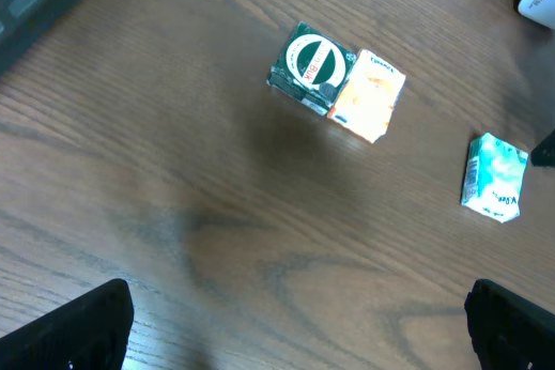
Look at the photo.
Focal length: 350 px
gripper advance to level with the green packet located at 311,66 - 248mm
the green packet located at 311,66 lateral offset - 14mm right
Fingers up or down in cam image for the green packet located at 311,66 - up
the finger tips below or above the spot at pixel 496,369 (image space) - above
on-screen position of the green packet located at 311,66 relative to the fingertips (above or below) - above
